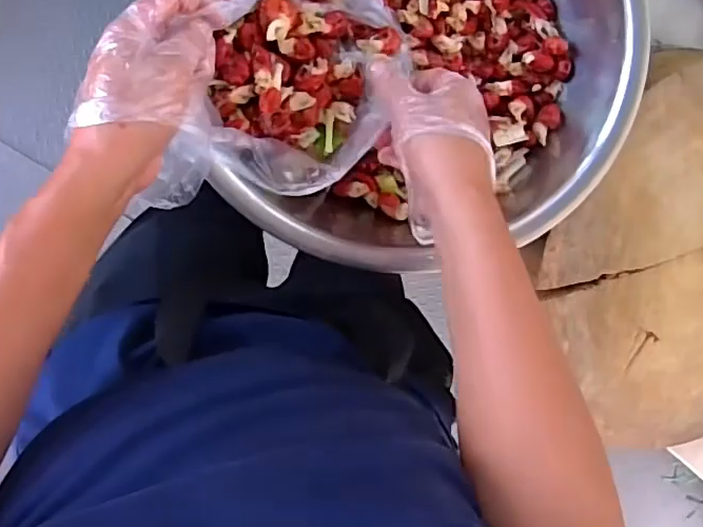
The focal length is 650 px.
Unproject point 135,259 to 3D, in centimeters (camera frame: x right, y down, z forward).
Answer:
(-19.8, -0.6, 57.8)

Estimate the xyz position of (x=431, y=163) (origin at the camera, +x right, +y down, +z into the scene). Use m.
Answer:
(0.053, -0.065, 0.418)

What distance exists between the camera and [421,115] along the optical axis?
432 mm

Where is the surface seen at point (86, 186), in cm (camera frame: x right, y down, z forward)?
(-14.2, -4.4, 33.0)

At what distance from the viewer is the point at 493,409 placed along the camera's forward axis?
364 millimetres

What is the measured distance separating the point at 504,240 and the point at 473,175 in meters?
0.047

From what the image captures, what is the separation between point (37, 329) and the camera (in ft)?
1.066

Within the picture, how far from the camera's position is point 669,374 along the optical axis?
61.4cm

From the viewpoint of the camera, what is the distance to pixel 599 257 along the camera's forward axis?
550 mm

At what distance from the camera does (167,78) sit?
346 mm

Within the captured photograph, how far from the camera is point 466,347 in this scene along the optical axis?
15.43 inches

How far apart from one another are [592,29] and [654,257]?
21.2 cm

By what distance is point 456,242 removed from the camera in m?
0.406

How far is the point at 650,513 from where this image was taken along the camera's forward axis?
6.558 feet
